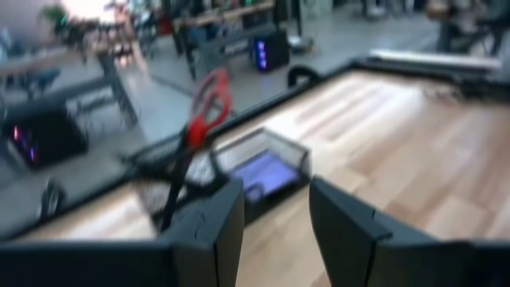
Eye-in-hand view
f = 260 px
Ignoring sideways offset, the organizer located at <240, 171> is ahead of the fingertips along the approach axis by 0.236 m.
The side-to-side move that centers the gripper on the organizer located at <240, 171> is 0.034 m to the left.
